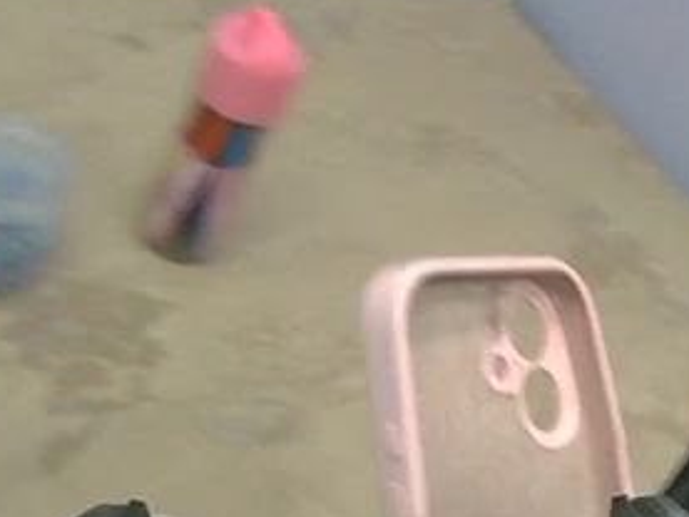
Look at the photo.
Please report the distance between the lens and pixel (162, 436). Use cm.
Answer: 46.4 cm
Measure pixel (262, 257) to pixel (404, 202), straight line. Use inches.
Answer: 5.0 in
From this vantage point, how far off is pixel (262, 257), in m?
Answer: 0.574 m
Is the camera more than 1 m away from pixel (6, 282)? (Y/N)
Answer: N
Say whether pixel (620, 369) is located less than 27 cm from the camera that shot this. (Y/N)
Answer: N
